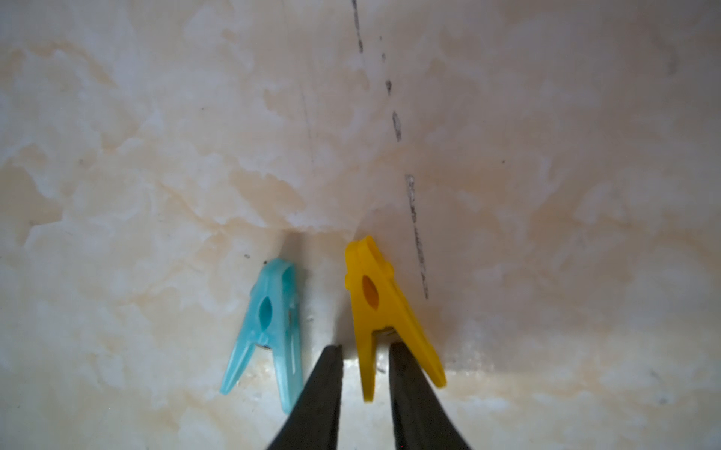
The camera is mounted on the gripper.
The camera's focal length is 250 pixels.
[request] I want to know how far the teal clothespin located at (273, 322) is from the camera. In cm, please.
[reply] 8.9 cm.
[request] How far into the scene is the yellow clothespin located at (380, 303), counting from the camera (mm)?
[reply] 81 mm.
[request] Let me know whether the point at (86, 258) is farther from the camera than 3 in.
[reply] Yes.
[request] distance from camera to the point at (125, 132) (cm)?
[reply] 9.7 cm.
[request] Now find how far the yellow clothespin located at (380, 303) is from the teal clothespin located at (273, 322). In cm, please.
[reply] 3.9 cm.
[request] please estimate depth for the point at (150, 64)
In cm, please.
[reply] 9.1 cm.
